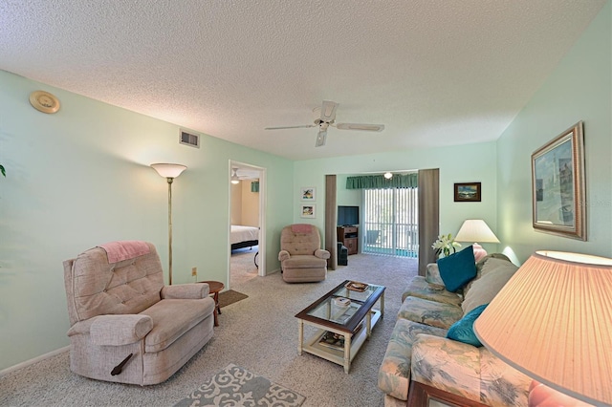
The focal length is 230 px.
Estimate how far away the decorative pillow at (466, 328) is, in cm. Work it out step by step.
Endpoints: (479, 305), (479, 347)
Physical size ≈ 24.6 cm
Size in pixels = 347 − 305 = 42 px
Depth = focal length × physical size / size in pixels = 230 × 24.6 / 42 = 134.7 cm
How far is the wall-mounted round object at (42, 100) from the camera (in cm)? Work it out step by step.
Endpoints: (29, 96), (60, 107)
Physical size ≈ 29.5 cm
Size in pixels = √((60 − 29)² + (107 − 96)²) = 33 px
Depth = focal length × physical size / size in pixels = 230 × 29.5 / 33 = 205.6 cm
